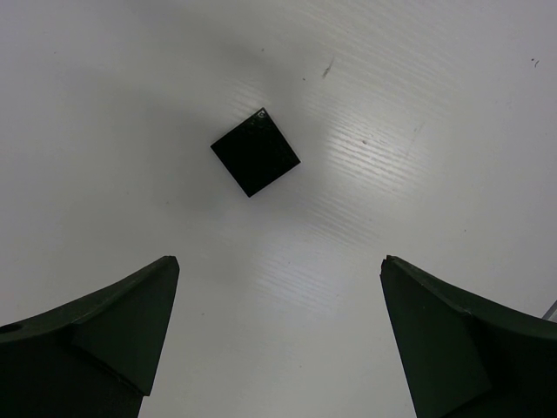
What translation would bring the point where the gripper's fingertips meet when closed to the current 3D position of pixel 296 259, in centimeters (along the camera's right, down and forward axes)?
(1.2, 1.7, 13.3)

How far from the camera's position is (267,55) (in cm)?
23.2

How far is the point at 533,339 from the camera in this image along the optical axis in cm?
6.0

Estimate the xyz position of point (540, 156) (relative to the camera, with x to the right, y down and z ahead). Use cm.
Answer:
(19.4, -4.3, 25.6)

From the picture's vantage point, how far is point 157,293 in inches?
4.89

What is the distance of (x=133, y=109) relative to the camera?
242 mm

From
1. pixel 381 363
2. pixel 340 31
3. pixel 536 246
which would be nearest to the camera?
pixel 340 31

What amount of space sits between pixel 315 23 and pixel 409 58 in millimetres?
69

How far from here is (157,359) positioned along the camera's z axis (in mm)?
123

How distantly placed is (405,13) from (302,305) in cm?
23.3

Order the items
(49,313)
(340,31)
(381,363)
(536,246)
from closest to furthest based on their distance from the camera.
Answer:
(49,313), (340,31), (536,246), (381,363)

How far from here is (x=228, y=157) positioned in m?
0.253

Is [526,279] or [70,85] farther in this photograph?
[526,279]

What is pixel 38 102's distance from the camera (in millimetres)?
239

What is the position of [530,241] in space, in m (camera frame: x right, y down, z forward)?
(0.202, 0.023, 0.279)

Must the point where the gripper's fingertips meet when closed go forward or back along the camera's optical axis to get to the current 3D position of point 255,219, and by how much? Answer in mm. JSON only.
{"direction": "forward", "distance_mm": 121}

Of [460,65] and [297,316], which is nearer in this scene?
[460,65]

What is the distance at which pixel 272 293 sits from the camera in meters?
0.292

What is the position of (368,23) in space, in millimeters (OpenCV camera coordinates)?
(56, -127, 227)

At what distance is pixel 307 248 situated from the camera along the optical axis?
279 millimetres

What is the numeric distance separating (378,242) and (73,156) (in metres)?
0.243

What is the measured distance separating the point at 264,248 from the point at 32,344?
21.9 centimetres

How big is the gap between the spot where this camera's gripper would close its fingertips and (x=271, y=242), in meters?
0.128

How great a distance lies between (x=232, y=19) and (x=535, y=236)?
28.6cm

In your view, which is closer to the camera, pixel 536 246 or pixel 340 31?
pixel 340 31

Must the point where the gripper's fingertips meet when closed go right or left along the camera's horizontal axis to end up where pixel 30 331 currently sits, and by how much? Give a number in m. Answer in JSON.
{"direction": "left", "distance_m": 0.050}

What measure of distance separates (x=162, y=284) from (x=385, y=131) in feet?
0.625
